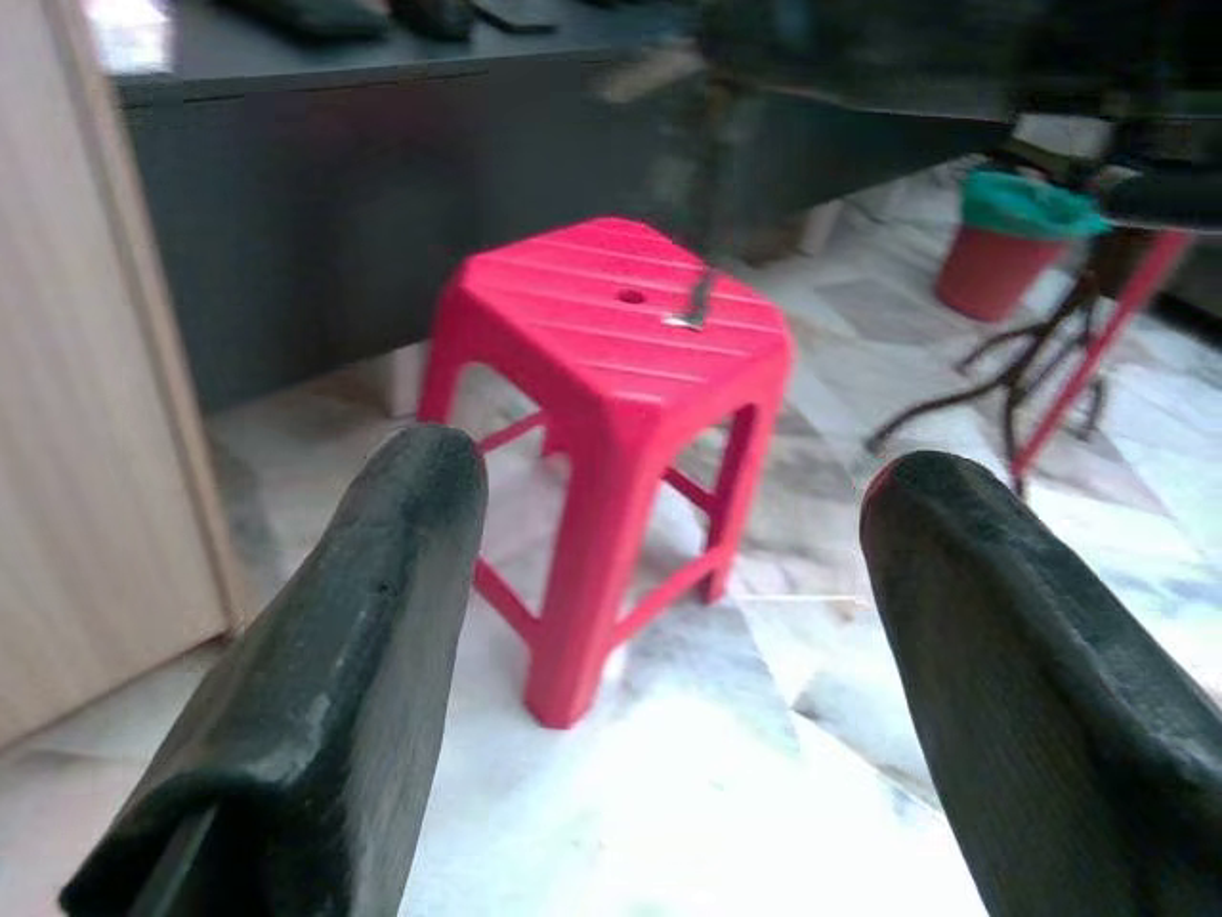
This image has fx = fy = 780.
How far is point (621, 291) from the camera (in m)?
0.756
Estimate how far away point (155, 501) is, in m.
0.633
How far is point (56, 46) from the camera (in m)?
0.402
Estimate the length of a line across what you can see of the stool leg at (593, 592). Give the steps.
Actual size ≈ 7.4 cm
Endpoints: (549, 582), (621, 599)
Apparent size = √((621 − 549)² + (599 − 582)²) = 74 px
